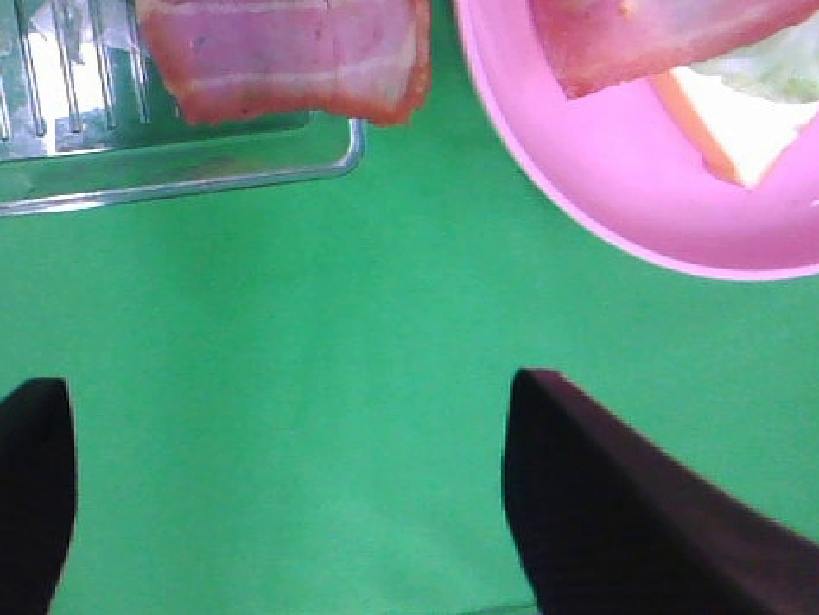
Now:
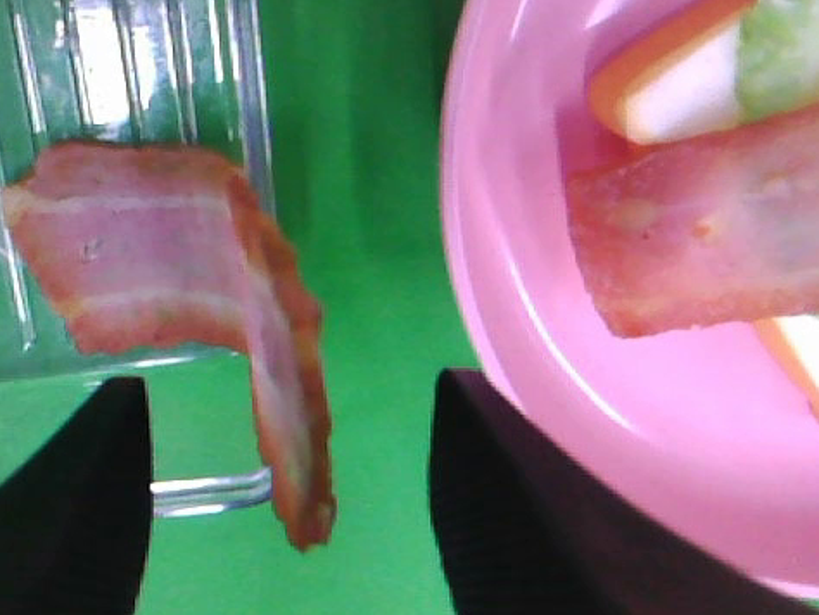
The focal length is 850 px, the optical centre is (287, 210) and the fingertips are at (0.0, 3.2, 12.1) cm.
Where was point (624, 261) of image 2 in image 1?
[574, 37]
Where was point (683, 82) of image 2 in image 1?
out of view
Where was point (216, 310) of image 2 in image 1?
[291, 84]
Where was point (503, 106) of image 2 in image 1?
out of view
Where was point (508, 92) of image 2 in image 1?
out of view
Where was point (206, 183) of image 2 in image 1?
out of view
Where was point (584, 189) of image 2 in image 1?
out of view
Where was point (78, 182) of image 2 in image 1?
out of view
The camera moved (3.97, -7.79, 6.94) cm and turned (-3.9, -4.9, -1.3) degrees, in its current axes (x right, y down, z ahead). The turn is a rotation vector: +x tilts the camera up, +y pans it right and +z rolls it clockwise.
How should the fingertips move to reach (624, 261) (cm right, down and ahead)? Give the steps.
Same point in image 1: (574, 37)
Lens distortion: small
Without the rotation = (574, 37) rotated by (3.9, 4.9, 1.3) degrees = (668, -23)
Disparity in y = -23 - 261 = -284 px
Pixels from centre = -23 - 210 = -233 px
Depth = (focal length · move down - pixels from centre · move ahead) / disparity = (850 · (-7.79) - (-233) · 6.94) / (-284) = (-6621.5 - (-1617.02)) / (-284) = -5004.48 / (-284) = 17.6 cm
Right of the camera = (x - centre x) · depth / focal length = (624 - 287) · 17.6 / 850 = 7.0 cm
Down from the camera = (y - centre y) · depth / focal length = (261 - 210) · 17.6 / 850 = 1.1 cm
Offset = (right, down, depth) - fingertips = (7.0, 1.1, 17.6) - (0.0, 3.2, 12.1) = (7.0, -2.1, 5.5) cm
Between the fingers? no
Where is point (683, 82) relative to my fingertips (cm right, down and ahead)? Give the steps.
Same point in image 1: out of view, so can't triangulate
Estimated depth ≈ 16.5 cm
Right of the camera = (x - centre x) · depth / focal length = (683 - 287) · 16.5 / 850 = 7.7 cm
Down from the camera = (y - centre y) · depth / focal length = (82 - 210) · 16.5 / 850 = -2.5 cm
Offset = (right, down, depth) - fingertips = (7.7, -2.5, 16.5) - (0.0, 3.2, 12.1) = (7.7, -5.7, 4.4) cm
Between the fingers? no
